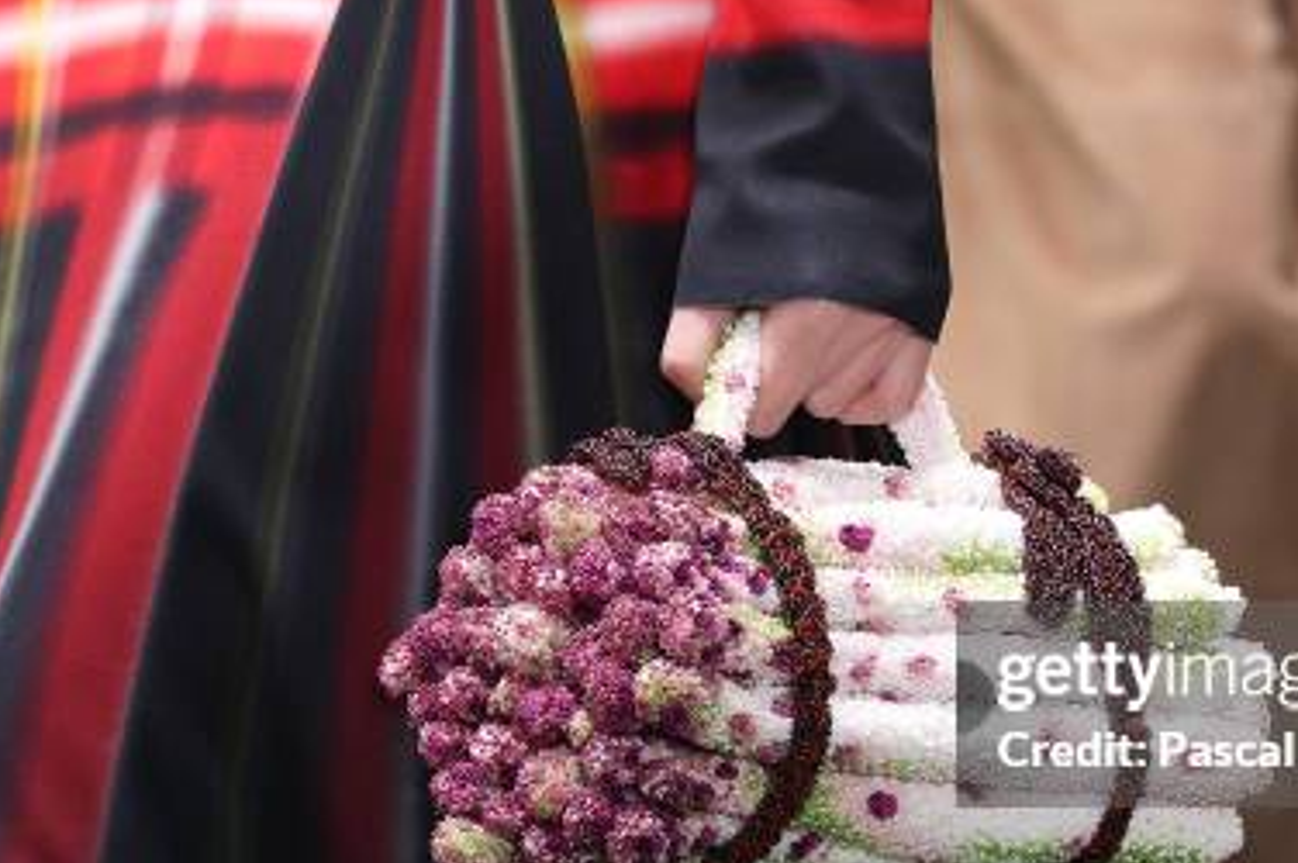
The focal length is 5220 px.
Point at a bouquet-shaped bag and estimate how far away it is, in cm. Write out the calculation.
Pixel: (802, 674)
Opposite edges: (388, 654), (1258, 702)
Size in the image = √((1258 − 388)² + (702 − 654)²) = 871 px
Actual size ≈ 28.0 cm
Depth = focal length × actual size ÷ size in the image = 5220 × 28.0 ÷ 871 = 167.8 cm
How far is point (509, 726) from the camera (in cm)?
165.8
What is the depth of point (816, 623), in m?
1.671
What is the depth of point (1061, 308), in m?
2.258
